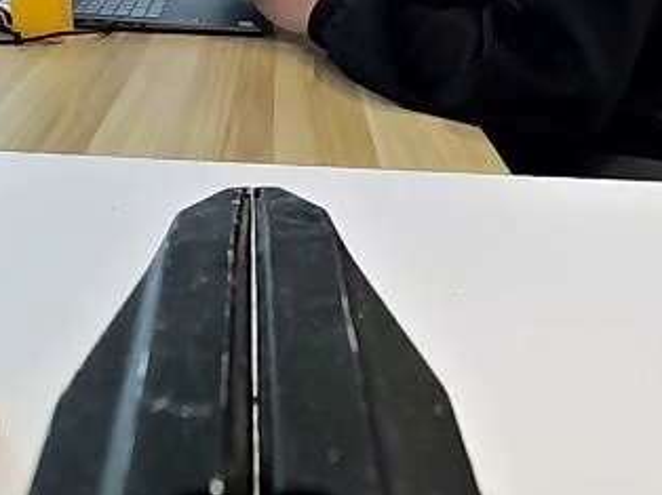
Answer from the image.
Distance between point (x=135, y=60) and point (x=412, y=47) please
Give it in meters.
approximately 0.266 meters

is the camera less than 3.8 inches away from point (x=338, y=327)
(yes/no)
yes

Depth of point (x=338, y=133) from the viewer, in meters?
approximately 0.524 meters

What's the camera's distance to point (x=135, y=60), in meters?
approximately 0.602 meters

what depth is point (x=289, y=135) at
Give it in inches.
approximately 20.1 inches

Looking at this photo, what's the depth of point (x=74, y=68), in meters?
approximately 0.569 meters

